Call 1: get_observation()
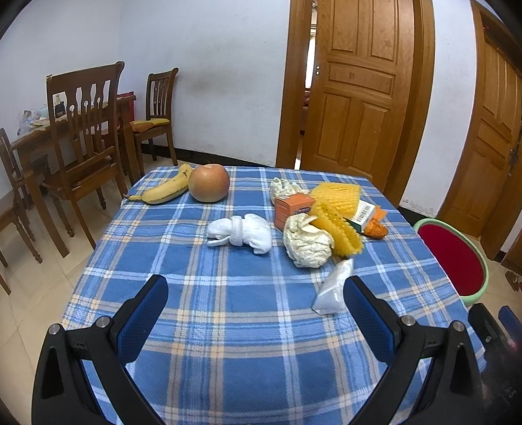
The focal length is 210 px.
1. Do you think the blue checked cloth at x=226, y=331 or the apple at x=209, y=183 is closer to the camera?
Going with the blue checked cloth.
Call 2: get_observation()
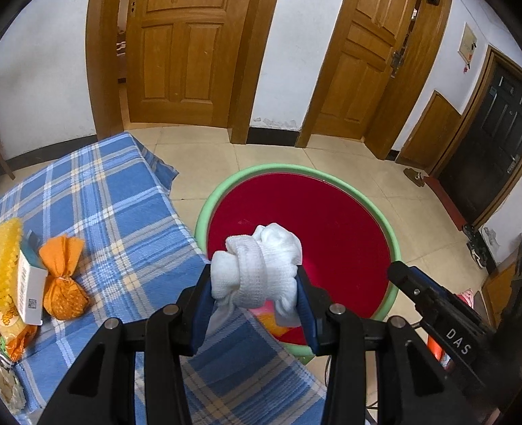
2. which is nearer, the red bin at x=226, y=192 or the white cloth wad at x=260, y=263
the white cloth wad
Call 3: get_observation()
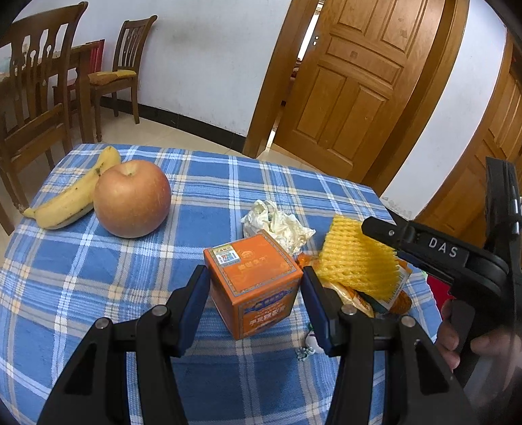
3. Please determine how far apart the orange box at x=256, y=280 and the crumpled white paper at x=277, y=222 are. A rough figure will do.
Close to 9 centimetres.
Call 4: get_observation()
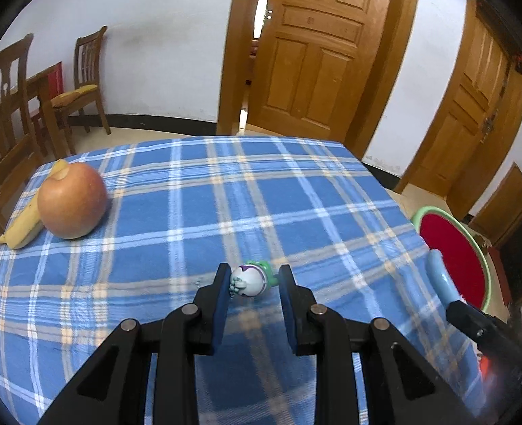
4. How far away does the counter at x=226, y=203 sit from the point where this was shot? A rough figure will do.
Approximately 20 centimetres.
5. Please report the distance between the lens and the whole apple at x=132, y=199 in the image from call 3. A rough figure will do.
It's 14 centimetres away.
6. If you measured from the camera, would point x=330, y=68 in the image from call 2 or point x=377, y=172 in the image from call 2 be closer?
Point x=330, y=68 in the image from call 2 is nearer the lens.
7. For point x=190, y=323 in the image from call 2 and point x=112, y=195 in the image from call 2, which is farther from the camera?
Point x=112, y=195 in the image from call 2, by depth.
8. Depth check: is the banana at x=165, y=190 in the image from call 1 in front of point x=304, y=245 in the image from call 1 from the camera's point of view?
no
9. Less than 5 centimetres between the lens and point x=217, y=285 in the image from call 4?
no
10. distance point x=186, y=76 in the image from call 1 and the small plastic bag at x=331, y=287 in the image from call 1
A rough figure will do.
My estimate is 188 centimetres.
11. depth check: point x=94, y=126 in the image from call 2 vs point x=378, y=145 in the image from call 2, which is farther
That's point x=378, y=145 in the image from call 2.
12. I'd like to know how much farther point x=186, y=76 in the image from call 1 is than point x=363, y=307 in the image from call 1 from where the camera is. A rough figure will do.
Just about 134 centimetres.
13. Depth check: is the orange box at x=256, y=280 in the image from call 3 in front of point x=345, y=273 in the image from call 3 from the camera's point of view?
yes
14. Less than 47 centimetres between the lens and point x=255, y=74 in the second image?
no
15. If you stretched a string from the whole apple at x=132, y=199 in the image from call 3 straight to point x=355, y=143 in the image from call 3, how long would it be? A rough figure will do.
They're about 152 centimetres apart.
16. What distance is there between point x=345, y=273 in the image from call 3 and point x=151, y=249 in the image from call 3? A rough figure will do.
Somewhere around 17 centimetres.
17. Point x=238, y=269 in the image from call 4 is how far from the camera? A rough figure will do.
11 centimetres from the camera.
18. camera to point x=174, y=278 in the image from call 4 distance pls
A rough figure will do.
14 centimetres, roughly.
